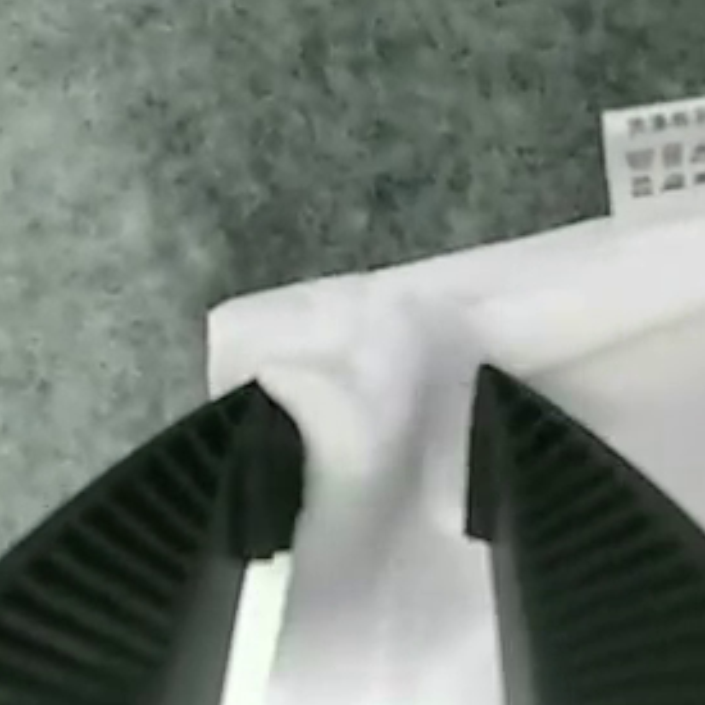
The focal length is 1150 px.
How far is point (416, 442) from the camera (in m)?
0.128
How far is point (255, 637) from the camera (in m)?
0.132
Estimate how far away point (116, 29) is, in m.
0.133
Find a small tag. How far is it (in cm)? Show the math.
Pixel: (675, 149)
Edges: (668, 104), (682, 213)
Apparent size = √((682 - 668)² + (213 - 104)²) = 110 px
Real size ≈ 1.2 cm
Depth = focal length × real size / apparent size = 1150 × 1.2 / 110 = 12.5 cm
